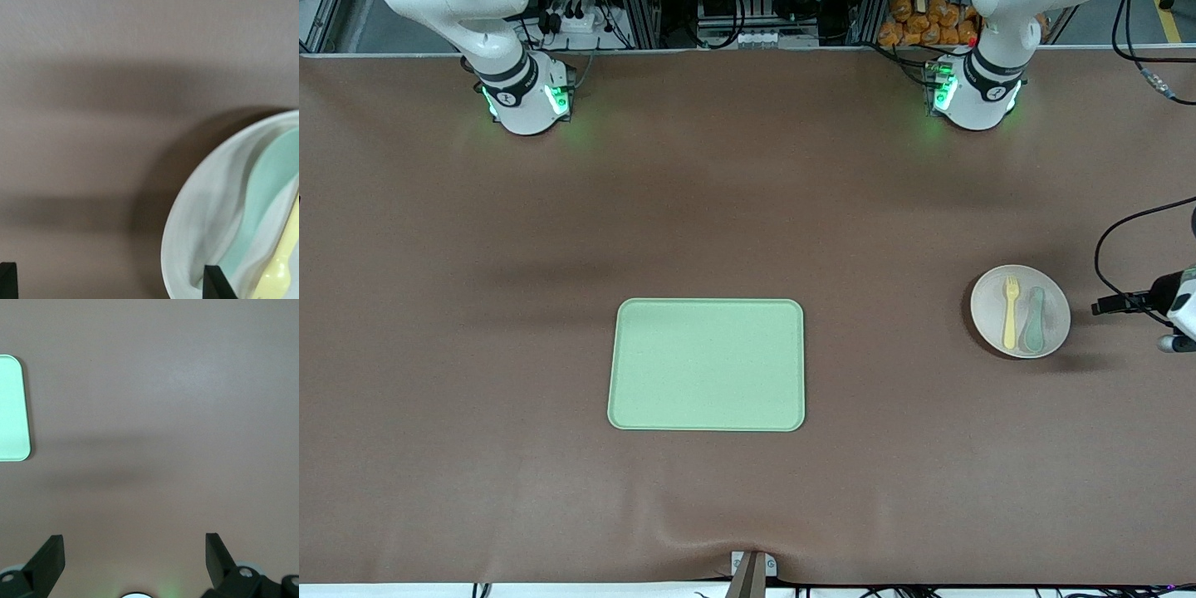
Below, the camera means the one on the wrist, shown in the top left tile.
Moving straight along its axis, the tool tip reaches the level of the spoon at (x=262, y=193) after 6.9 cm.
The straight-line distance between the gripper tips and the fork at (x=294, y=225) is 16.5 cm.
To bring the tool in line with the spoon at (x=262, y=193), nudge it right.
